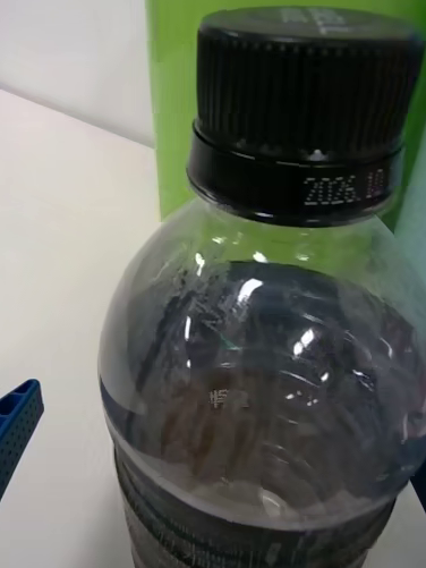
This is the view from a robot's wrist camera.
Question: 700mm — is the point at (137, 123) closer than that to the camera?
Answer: yes

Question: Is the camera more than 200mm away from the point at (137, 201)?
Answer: yes

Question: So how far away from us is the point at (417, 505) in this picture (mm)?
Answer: 192

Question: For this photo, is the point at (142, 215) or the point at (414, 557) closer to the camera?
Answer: point at (414, 557)

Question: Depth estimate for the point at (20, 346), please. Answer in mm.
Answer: 253

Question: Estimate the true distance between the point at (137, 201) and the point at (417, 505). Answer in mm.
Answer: 296

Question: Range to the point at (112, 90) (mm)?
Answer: 475

